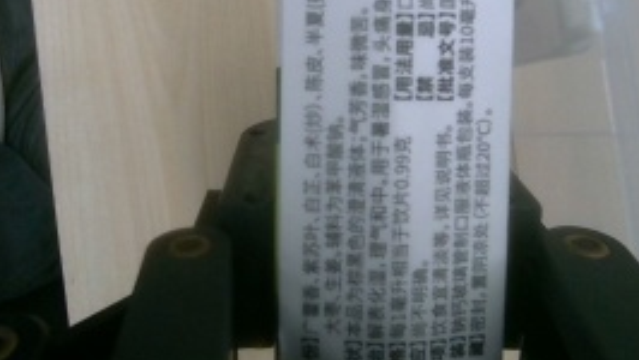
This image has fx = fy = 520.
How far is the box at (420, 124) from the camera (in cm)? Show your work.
Actual size ~ 3.0 cm
Opposite edges: (280, 123), (510, 125)
Size in pixels = sqrt((510 - 280)**2 + (125 - 123)**2) = 230 px
Distance = focal length * actual size / size in pixels = 520 * 3.0 / 230 = 6.8 cm
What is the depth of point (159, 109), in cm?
24.7
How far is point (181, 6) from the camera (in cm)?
24.8
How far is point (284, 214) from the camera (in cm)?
6.8
